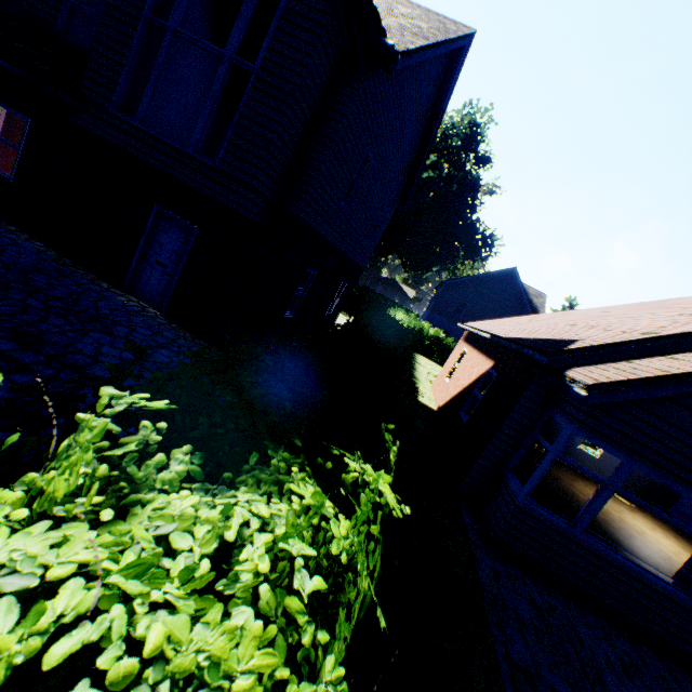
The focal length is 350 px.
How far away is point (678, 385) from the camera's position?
4926 mm

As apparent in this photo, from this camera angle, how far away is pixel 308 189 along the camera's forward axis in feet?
23.9

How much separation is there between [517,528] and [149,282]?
9.35 m

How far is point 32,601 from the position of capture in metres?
0.91

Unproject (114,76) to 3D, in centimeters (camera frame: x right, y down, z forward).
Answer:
(-441, -513, 659)

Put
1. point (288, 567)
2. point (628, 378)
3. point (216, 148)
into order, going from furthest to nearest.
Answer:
point (216, 148)
point (628, 378)
point (288, 567)

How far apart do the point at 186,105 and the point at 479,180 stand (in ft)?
137

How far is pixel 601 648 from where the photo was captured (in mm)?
5113

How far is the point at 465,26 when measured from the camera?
1078 centimetres

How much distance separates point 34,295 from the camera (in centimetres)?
618

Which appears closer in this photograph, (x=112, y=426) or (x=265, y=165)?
(x=112, y=426)

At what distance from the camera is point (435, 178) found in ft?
119

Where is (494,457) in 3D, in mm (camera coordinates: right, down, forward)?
(3078, 2317, 7164)

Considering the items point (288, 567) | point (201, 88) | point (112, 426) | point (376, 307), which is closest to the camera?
point (112, 426)

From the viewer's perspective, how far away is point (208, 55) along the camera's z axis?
1502cm

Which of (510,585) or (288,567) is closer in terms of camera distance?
(288,567)

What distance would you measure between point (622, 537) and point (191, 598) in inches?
548

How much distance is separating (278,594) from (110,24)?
9.65 m

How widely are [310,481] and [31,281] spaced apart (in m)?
7.94

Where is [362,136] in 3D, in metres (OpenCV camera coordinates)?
(0.40, -5.00, 8.27)

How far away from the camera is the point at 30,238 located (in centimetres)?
859

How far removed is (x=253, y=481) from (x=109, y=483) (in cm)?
54

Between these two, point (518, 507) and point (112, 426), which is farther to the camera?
point (518, 507)
